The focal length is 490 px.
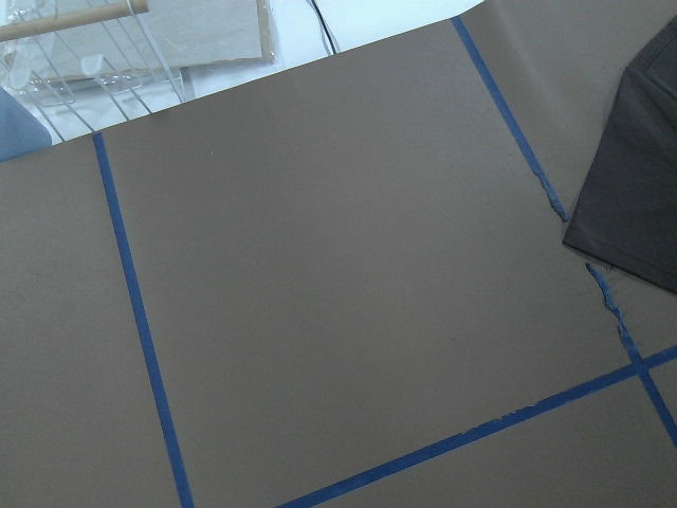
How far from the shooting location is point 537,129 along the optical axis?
19.72 inches

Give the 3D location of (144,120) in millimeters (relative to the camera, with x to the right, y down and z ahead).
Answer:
(-203, -142, 512)

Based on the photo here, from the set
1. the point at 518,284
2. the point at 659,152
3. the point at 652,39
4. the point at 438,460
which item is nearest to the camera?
the point at 438,460

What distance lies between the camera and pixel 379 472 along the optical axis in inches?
16.26

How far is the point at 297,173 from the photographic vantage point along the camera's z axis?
49.2 cm

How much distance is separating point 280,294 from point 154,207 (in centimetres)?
15.4

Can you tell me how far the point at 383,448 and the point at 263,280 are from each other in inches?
7.17

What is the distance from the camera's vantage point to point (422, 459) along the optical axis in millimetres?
415

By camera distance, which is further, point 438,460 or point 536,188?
point 536,188

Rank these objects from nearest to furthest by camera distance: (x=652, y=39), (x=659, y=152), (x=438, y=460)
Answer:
(x=438, y=460)
(x=659, y=152)
(x=652, y=39)

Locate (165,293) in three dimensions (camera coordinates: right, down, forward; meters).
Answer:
(-0.162, 0.034, 0.460)

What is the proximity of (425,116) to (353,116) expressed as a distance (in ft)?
0.243

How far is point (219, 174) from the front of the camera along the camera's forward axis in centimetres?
49.3

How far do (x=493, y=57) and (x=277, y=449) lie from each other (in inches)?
17.65

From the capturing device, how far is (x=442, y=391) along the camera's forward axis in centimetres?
43.0

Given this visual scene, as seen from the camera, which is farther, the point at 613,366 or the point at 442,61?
the point at 442,61

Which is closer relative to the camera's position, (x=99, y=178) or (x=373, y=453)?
(x=373, y=453)

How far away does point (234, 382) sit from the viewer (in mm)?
436

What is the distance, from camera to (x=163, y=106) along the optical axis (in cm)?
62.0

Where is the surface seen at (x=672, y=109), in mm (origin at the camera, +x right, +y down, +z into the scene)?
(344, -152, 505)

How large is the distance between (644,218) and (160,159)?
48.0 centimetres

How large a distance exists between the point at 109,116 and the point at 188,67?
122 millimetres

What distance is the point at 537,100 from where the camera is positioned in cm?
51.1
